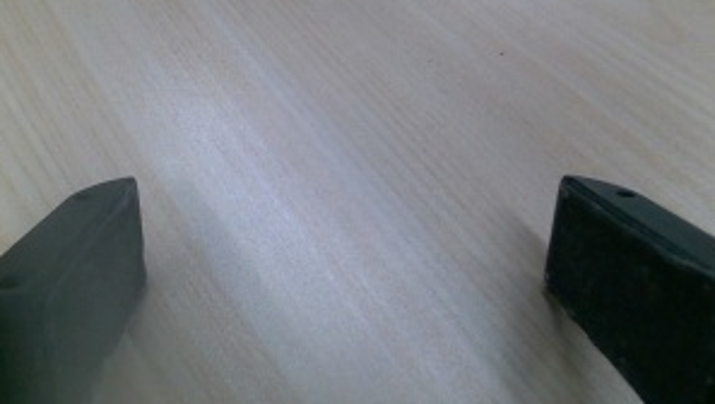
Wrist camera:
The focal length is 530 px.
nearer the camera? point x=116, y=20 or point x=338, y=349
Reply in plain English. Of point x=116, y=20 and point x=338, y=349, the one in front from the camera's view is point x=338, y=349.
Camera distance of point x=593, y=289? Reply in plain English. The distance from the camera to point x=593, y=289 is 84 mm.
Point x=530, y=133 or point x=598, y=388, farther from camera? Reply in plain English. Comparing point x=598, y=388 and point x=530, y=133, the more distant object is point x=530, y=133.
